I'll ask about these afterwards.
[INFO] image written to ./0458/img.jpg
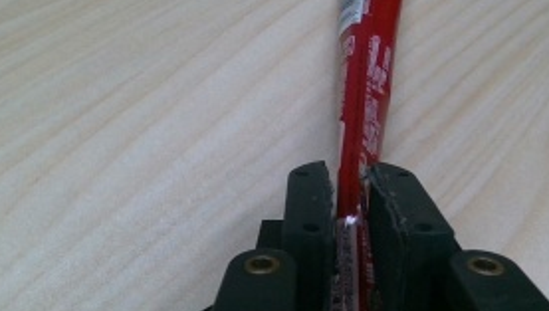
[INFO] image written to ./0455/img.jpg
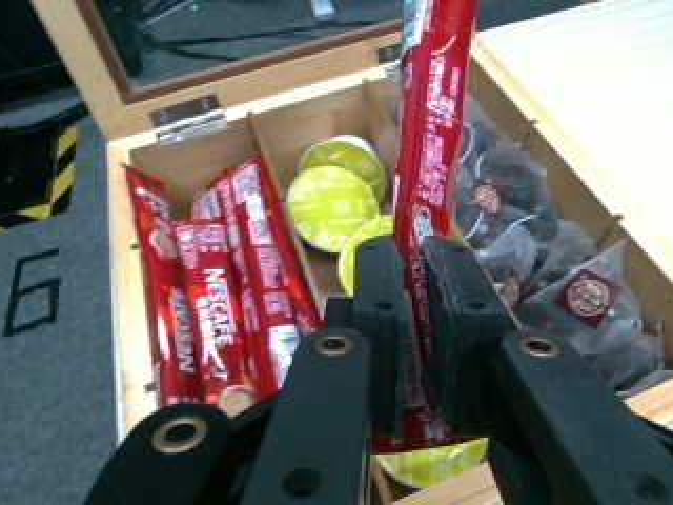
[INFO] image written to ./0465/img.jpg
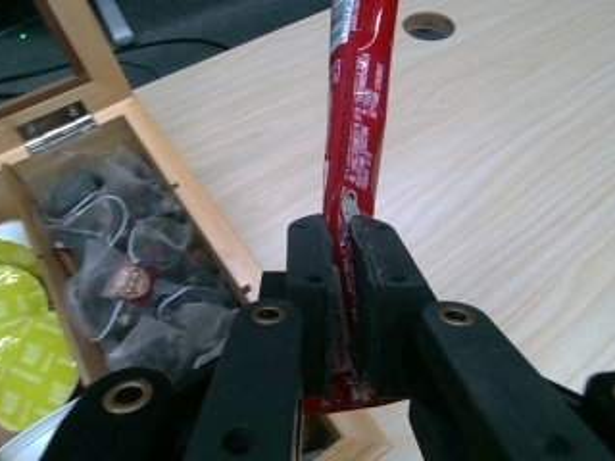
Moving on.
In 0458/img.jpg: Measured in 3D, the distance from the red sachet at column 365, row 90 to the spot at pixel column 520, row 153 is 0.065m.
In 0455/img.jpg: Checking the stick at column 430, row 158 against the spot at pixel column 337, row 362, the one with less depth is the spot at pixel column 337, row 362.
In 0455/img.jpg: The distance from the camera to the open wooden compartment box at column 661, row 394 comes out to 0.152m.
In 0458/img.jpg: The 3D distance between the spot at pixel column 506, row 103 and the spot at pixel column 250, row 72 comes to 0.091m.
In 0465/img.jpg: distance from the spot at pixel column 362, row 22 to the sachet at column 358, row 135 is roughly 0.027m
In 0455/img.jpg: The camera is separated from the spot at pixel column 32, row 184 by 1.265m.
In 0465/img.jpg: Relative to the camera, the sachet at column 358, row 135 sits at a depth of 0.109m.
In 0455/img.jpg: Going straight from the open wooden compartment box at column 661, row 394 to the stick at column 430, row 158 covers 0.125m.
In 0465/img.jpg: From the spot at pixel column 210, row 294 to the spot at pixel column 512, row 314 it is 0.170m.
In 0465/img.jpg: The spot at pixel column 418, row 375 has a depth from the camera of 0.077m.
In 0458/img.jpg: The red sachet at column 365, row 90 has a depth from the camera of 0.111m.
